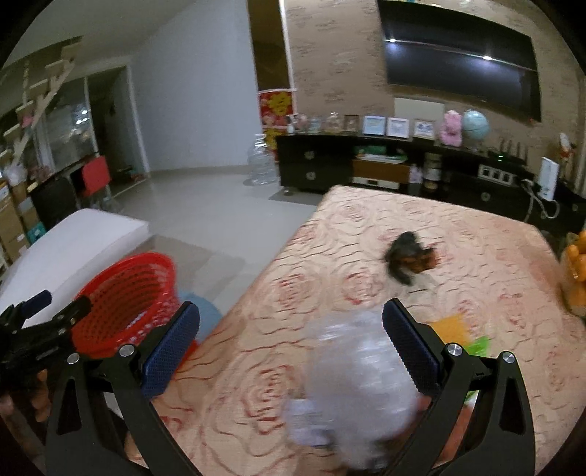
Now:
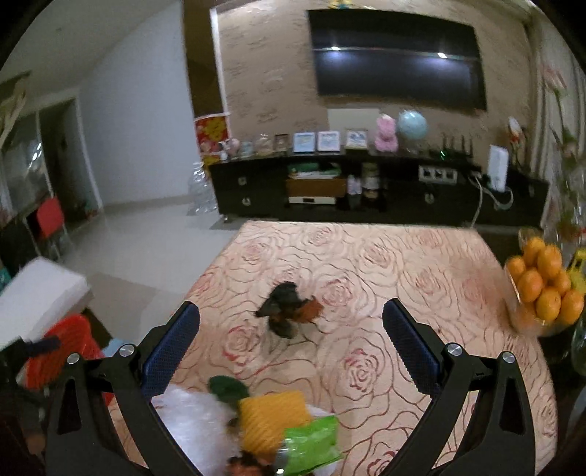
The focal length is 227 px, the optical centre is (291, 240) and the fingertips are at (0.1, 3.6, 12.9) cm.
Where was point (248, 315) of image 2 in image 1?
[363, 264]
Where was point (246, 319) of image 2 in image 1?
[362, 267]
